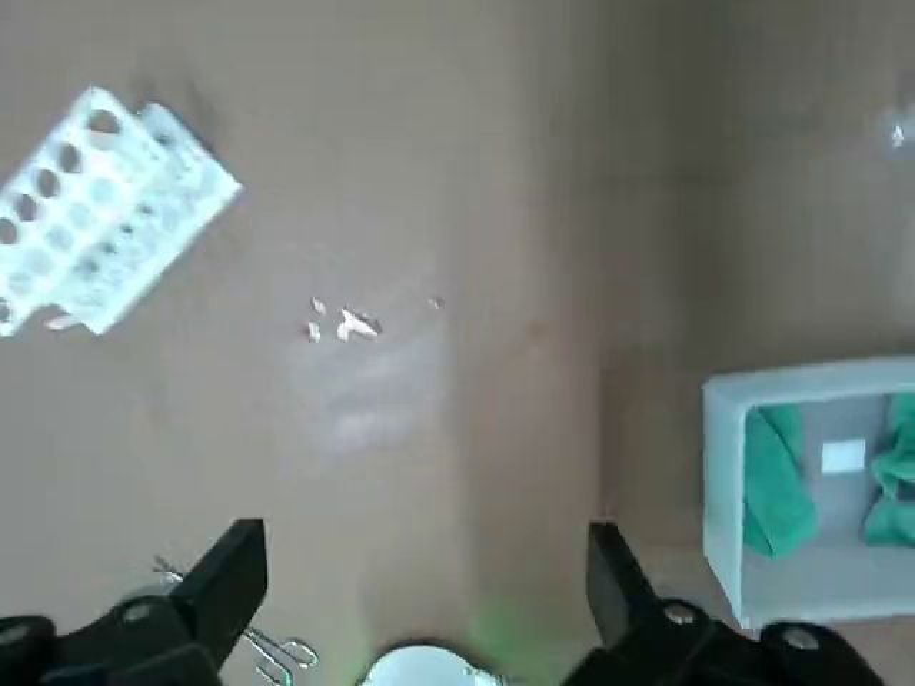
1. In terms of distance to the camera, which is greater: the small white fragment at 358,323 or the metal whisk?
metal whisk
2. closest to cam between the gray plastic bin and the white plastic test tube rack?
white plastic test tube rack
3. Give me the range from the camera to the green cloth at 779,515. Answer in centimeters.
57.2
